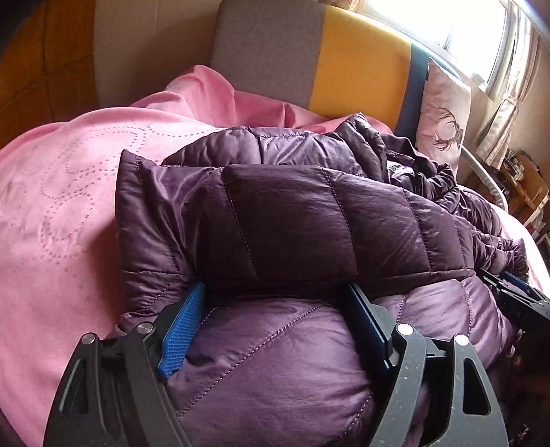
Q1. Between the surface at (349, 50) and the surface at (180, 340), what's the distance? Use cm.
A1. roughly 91.2 cm

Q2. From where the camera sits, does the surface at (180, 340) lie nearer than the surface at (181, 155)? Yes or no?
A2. yes

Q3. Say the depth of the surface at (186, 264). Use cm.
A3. roughly 10.5 cm

